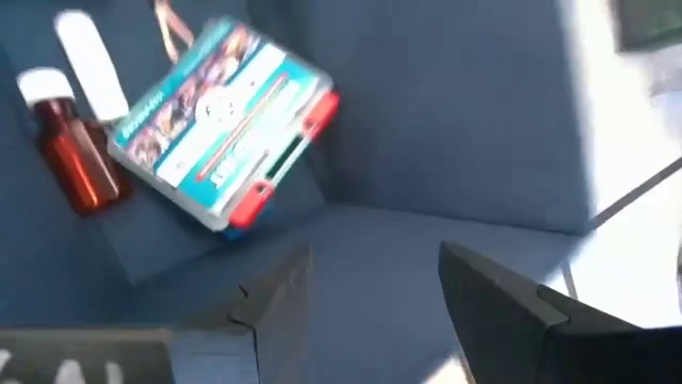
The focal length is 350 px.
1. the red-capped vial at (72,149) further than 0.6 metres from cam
no
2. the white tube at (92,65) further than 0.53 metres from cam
no
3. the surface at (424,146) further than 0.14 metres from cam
yes
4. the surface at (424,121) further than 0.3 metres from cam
no
